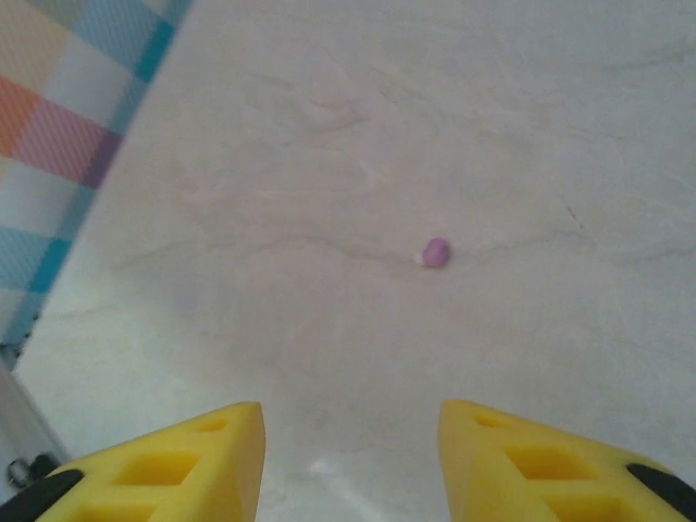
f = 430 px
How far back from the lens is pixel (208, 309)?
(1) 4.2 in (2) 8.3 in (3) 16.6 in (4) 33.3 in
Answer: (3)
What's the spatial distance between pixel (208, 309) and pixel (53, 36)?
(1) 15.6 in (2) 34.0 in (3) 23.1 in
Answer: (1)
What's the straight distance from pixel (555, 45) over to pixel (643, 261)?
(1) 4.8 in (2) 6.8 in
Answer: (2)
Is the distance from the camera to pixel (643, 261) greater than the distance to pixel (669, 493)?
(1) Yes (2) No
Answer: (1)
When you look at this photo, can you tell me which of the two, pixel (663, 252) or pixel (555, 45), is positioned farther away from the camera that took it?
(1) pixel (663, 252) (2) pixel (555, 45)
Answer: (2)
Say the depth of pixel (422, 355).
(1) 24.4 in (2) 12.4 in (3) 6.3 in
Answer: (2)
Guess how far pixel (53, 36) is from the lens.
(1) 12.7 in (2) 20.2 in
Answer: (2)
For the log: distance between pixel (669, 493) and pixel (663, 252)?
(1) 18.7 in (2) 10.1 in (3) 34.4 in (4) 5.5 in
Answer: (2)
